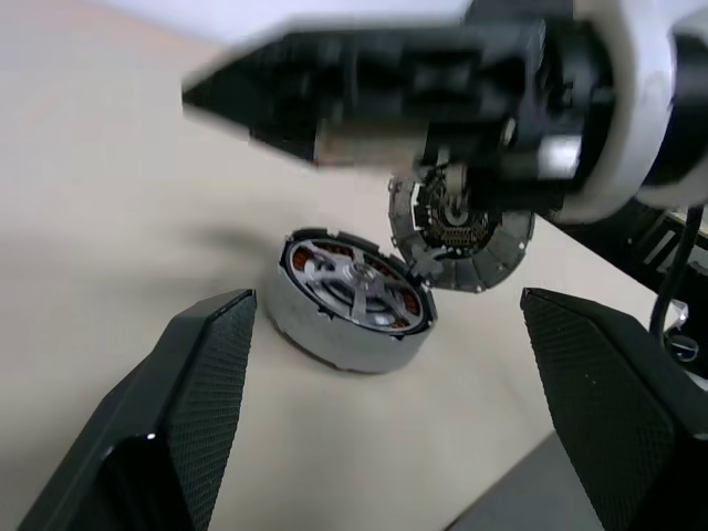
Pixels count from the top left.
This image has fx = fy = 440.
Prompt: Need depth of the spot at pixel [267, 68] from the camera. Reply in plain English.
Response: The estimated depth of the spot at pixel [267, 68] from the camera is 9.7 centimeters.

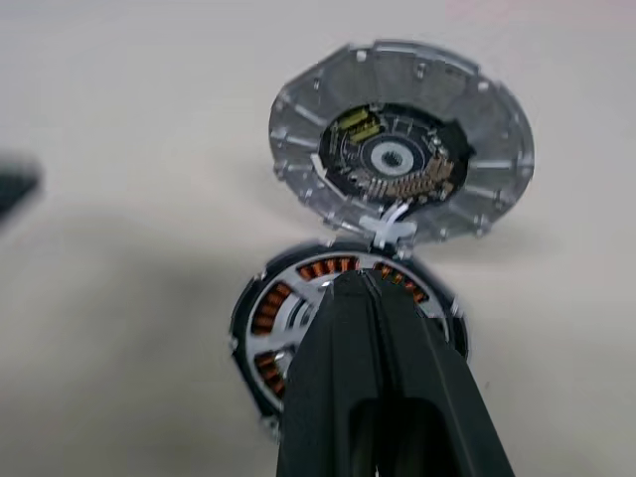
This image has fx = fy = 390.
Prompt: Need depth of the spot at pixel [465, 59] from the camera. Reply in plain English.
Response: The estimated depth of the spot at pixel [465, 59] from the camera is 11.3 centimeters.

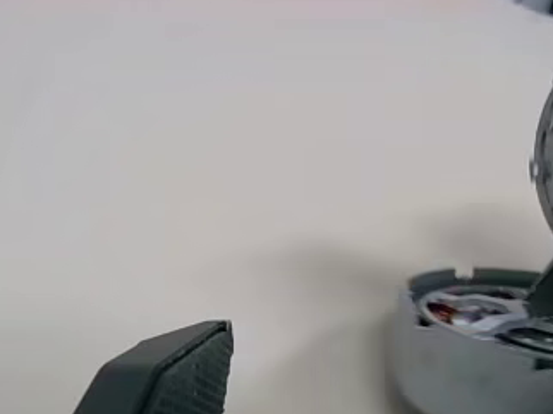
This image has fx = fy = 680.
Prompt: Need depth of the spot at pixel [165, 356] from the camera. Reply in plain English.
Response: The estimated depth of the spot at pixel [165, 356] from the camera is 8.3 centimeters.

